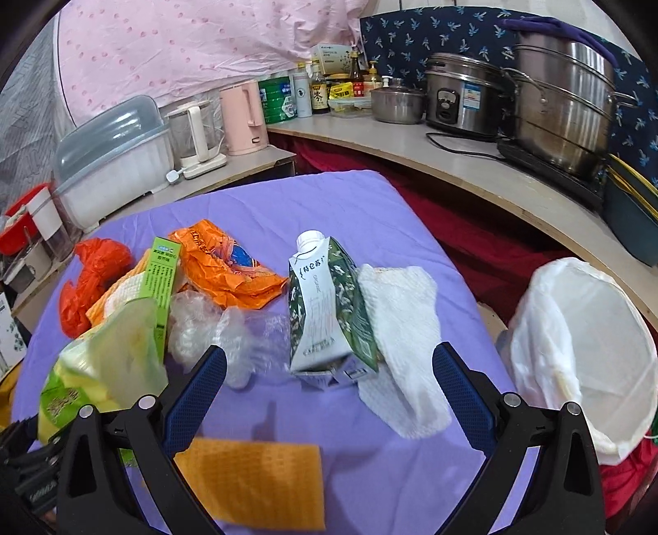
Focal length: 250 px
Check whether the distance from the camera to the orange plastic bag seen at (230, 268) exceeds 60 cm. Reply YES or NO. NO
Give me the range from the camera to the spot at (144, 128). A rough figure will do. around 48 cm
The spot at (265, 319) farther than the green-and-white milk carton seen at (329, 305) by? A rough figure will do. around 5 cm
I need to know which is nearer the camera, the white paper towel seen at (403, 342) or the spot at (404, 114). the white paper towel seen at (403, 342)
Estimate the real-world distance between the white paper towel seen at (403, 342) and the orange plastic bag seen at (230, 268). A rough figure will do. around 18 cm
what depth is the spot at (193, 301) at
A rough figure will do. around 17 cm
Distance, the spot at (404, 114) to the spot at (144, 128)? A rough figure will do. around 78 cm
Can you estimate how far the green-and-white milk carton seen at (329, 305) is from the spot at (190, 174)? A rough figure will do. around 66 cm
